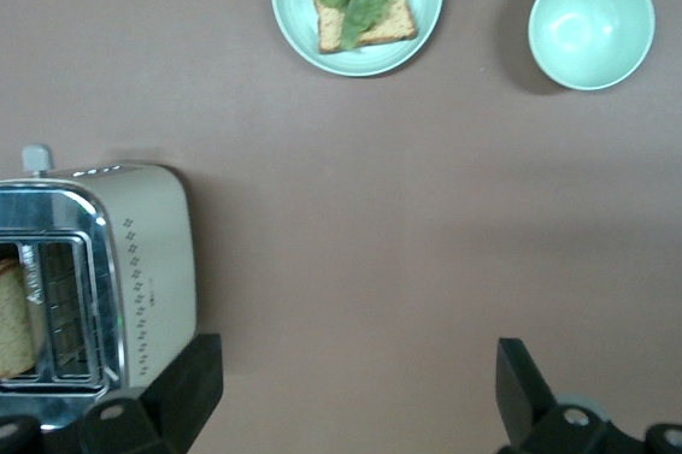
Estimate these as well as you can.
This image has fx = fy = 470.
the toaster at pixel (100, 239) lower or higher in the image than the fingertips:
higher
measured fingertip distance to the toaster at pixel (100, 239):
14.5 inches
